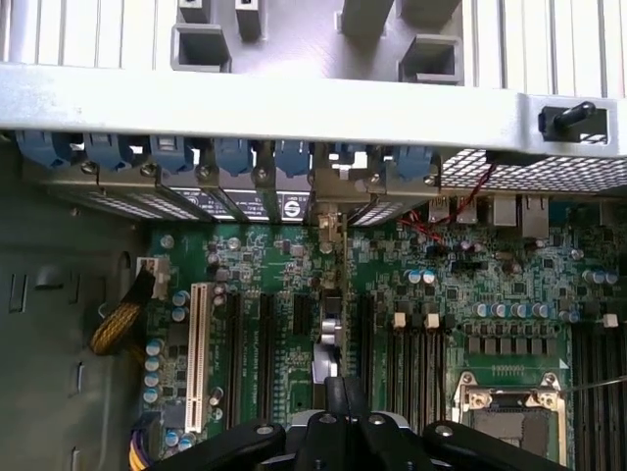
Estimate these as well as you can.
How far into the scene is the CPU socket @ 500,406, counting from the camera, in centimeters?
About 24.5 cm
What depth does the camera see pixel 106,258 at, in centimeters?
About 20.2 cm
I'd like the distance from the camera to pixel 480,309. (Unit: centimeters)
About 24.4 cm
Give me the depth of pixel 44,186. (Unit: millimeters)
About 138 mm
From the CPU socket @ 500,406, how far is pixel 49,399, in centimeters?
About 24.9 cm
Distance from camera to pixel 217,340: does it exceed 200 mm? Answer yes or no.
Yes
